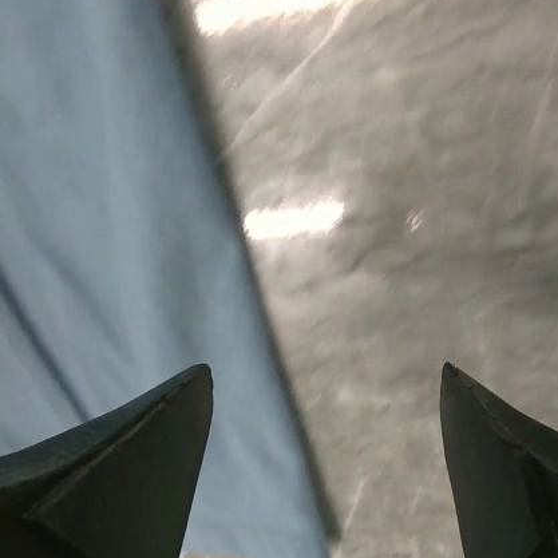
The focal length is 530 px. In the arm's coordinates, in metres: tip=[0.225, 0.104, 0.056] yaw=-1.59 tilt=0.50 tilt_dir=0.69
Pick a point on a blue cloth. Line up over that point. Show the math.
Blue cloth: pixel (78, 261)
Going straight down, the gripper lands at: (372, 306)
Offset right in the image ≈ -0.129 m
Offset up in the image ≈ 0.001 m
Image right, in the arm's axes = (cos(yaw), sin(yaw)) = (cos(-1.59), sin(-1.59)) = (-0.019, -1.000)
Image up, in the arm's axes = (-sin(yaw), cos(yaw)) = (1.000, -0.019)
Move = offset right × image right + offset up × image up = -0.129 × (-0.019, -1.000) + 0.001 × (1.000, -0.019) = (0.003, 0.129) m
Goal = tip + move = (0.225, 0.104) + (0.003, 0.129) = (0.228, 0.233) m
Length of the move = √(0.003² + 0.129²) = 0.129 m
Lined up to begin with (within 0.02 m)? 0.129 ≥ 0.02, so no
